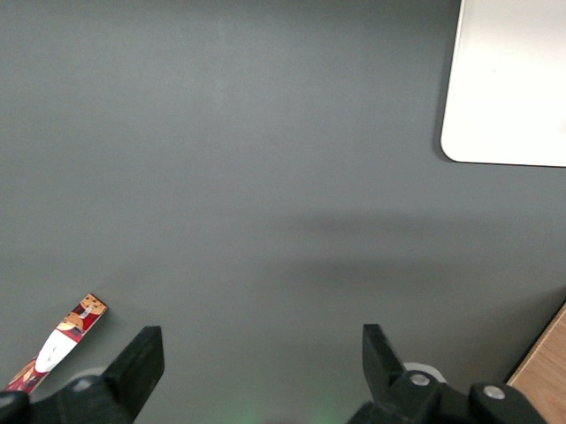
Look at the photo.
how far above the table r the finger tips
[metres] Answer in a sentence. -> The tips are 0.408 metres up.
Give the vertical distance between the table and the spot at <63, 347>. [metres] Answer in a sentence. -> It's 0.086 metres up.
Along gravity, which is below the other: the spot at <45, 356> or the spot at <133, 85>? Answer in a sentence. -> It's the spot at <133, 85>.
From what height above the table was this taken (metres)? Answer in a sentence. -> The camera is at 0.553 metres.
